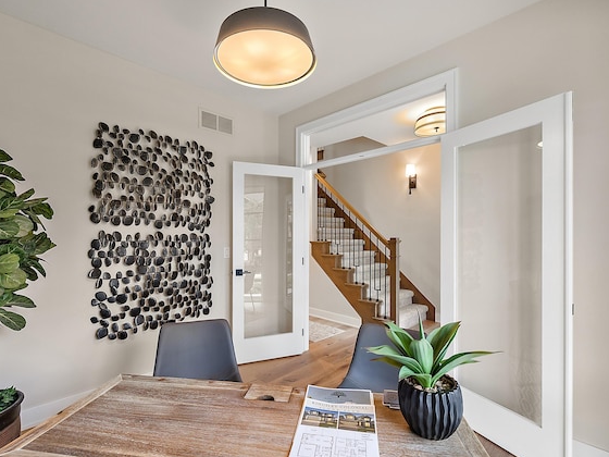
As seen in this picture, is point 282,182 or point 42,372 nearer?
point 42,372

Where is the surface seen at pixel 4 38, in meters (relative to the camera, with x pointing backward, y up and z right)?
(-2.16, 1.25, -1.97)

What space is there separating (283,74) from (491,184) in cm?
157

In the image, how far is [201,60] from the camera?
8.96ft

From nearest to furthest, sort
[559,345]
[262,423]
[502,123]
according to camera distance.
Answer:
[262,423], [559,345], [502,123]

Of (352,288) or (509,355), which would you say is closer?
(509,355)

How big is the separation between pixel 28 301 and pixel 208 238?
169cm

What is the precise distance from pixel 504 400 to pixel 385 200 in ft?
12.3

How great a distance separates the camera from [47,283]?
230 centimetres

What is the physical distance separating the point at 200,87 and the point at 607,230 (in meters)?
3.29

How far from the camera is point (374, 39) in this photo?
2445mm

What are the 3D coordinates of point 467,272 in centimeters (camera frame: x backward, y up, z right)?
(-234, -31, 114)

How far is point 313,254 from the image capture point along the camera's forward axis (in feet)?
16.1

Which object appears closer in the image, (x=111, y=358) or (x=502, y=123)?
(x=502, y=123)

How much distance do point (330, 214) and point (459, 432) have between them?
4689 millimetres

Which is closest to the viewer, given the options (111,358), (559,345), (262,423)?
(262,423)

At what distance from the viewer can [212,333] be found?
205 cm

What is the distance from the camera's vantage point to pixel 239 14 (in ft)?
4.63

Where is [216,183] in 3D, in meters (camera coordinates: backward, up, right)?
(-3.36, 0.46, -0.89)

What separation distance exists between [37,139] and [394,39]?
263 cm

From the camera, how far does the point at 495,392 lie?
2.18 m

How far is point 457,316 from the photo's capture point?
7.67 ft

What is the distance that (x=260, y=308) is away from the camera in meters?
3.61
